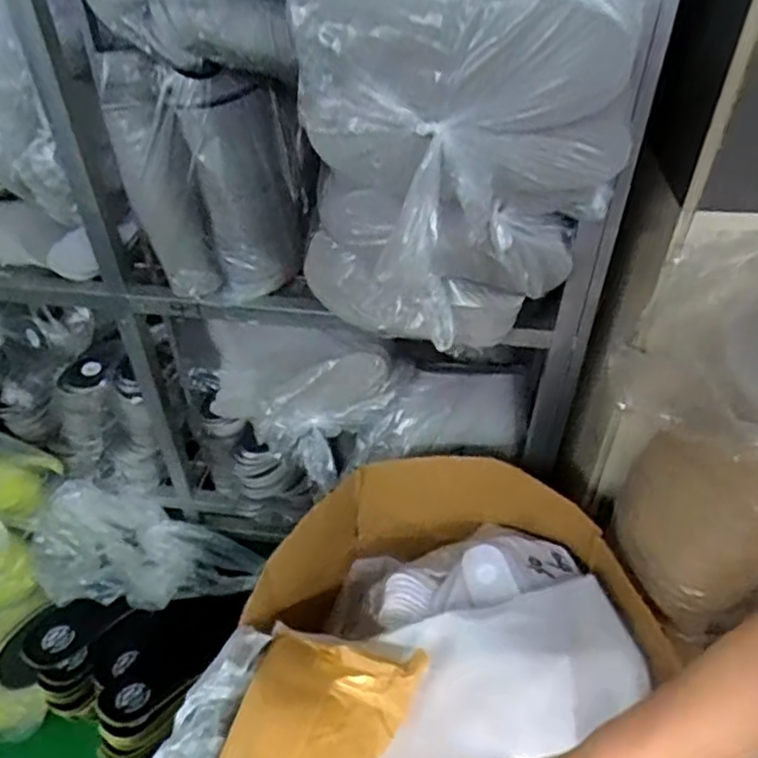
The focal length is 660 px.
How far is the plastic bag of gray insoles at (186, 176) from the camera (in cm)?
73.1
